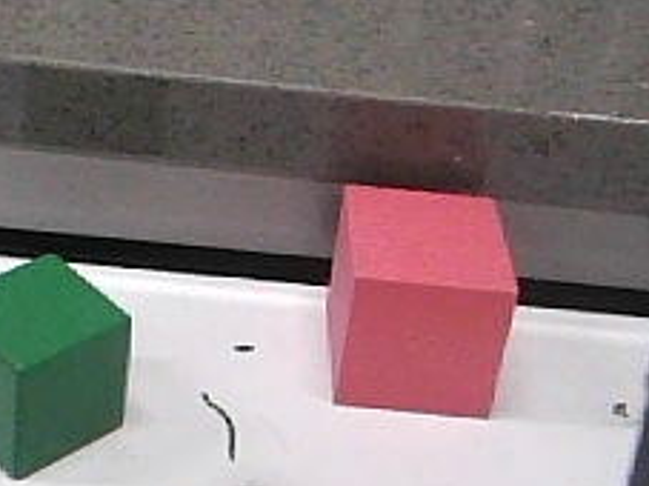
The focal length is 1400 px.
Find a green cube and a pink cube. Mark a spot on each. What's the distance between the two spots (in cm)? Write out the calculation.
Green cube: at (38, 341), depth ≈ 47.1 cm
Pink cube: at (427, 284), depth ≈ 50.0 cm
Difference across the image ≈ 13.6 cm
Depth difference = 50.0 − 47.1 = 2.9 cm
Straight-line distance = √(difference across the image² + depth difference²) = √(13.6² + 2.9²) = 13.9 cm
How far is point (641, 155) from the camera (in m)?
0.551
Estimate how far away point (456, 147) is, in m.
0.555
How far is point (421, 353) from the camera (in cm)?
51.3
